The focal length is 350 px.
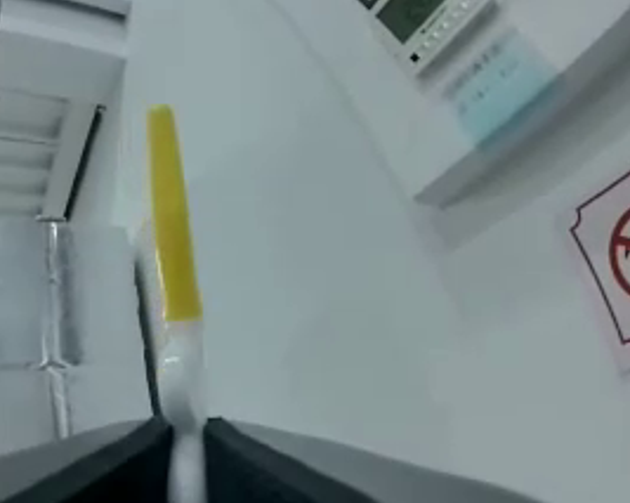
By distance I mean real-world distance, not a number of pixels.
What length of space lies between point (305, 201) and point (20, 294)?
56.5 centimetres

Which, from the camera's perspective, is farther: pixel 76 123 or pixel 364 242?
pixel 76 123

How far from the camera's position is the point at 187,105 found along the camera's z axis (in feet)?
2.190

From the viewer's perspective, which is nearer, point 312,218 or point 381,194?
point 381,194

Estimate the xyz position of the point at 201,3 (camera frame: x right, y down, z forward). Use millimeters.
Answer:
(-213, -548, 659)

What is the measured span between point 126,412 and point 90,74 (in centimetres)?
110.8

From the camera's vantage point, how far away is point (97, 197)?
1147mm

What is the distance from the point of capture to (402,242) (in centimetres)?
35.0

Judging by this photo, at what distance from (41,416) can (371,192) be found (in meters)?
0.619

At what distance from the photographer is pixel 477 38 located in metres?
0.254

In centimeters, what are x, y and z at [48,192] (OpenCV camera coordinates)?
(-147.3, -34.3, 160.1)

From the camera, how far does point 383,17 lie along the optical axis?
0.981ft

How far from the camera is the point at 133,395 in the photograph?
1.929 feet

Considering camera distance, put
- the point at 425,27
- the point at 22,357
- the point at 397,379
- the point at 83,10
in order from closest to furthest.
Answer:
the point at 425,27 < the point at 397,379 < the point at 22,357 < the point at 83,10

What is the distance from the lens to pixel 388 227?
0.361 metres

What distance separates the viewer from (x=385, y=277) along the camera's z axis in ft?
1.177

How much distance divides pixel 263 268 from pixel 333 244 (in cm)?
11.9

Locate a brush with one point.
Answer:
[180, 357]
